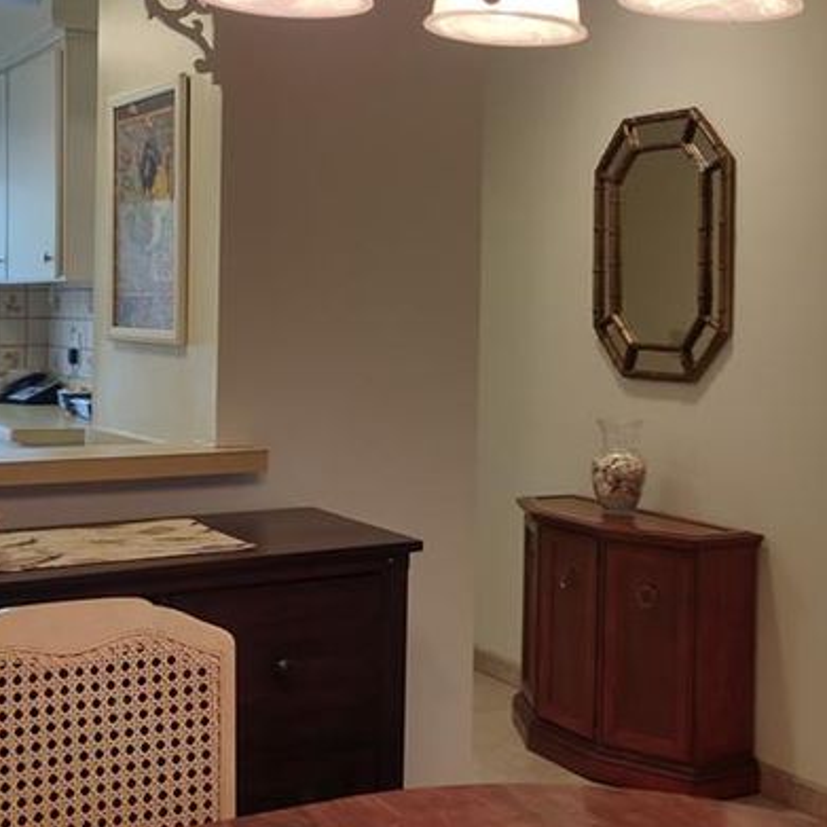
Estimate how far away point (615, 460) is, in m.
4.293
